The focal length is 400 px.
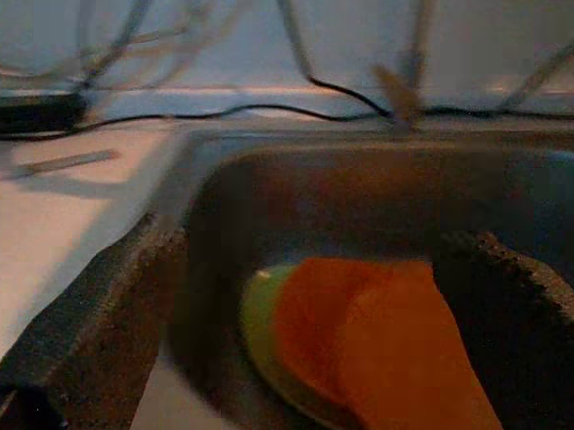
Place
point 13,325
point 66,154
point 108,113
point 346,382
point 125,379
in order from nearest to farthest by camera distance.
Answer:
point 125,379, point 13,325, point 346,382, point 66,154, point 108,113

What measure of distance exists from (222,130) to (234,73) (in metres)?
0.081

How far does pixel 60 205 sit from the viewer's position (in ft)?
1.045

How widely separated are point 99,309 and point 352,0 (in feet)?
1.557

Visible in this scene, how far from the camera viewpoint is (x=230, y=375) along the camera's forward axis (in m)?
0.368

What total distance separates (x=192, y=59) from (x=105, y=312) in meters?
0.477

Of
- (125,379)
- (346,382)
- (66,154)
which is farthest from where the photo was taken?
(66,154)

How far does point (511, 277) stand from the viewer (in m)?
0.077

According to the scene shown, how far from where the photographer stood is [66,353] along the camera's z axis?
5.4 centimetres

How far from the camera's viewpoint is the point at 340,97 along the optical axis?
50.6cm

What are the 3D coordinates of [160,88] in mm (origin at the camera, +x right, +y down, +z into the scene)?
(-161, -162, 503)

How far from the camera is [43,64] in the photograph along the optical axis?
475mm

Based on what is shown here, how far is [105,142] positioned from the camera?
17.51 inches

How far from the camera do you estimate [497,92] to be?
520 mm

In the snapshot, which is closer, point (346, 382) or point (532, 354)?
point (532, 354)

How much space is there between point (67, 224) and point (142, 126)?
0.230m

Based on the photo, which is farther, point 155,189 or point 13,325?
point 155,189

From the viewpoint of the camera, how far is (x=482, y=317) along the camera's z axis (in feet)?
0.274

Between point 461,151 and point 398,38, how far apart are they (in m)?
0.154

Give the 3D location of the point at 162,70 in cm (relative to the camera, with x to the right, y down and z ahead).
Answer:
(-15.5, -18.0, 49.0)

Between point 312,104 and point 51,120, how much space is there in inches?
12.42

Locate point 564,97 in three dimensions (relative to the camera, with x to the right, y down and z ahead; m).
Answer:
(0.365, -0.155, 0.522)

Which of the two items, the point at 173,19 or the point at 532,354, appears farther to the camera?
the point at 173,19
